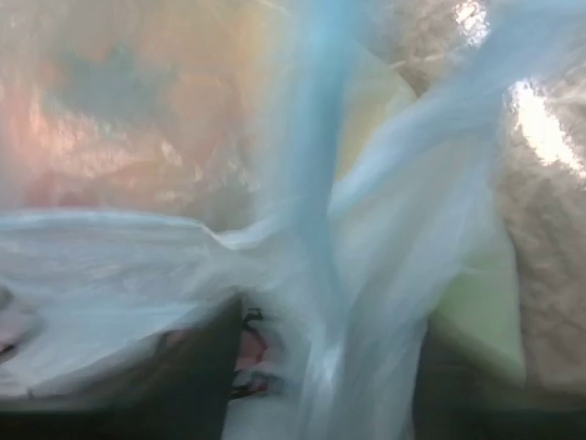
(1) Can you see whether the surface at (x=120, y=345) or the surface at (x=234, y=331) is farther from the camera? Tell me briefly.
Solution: It's the surface at (x=120, y=345).
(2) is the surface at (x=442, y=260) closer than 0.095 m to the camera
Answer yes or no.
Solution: no
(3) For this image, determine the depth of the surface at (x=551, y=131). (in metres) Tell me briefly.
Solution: The depth is 0.192 m.
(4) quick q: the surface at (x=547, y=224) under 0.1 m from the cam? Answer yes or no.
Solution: no
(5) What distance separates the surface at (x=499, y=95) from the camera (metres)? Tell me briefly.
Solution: Looks like 0.203 m.
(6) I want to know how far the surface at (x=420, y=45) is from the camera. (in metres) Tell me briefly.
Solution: Its depth is about 0.221 m.
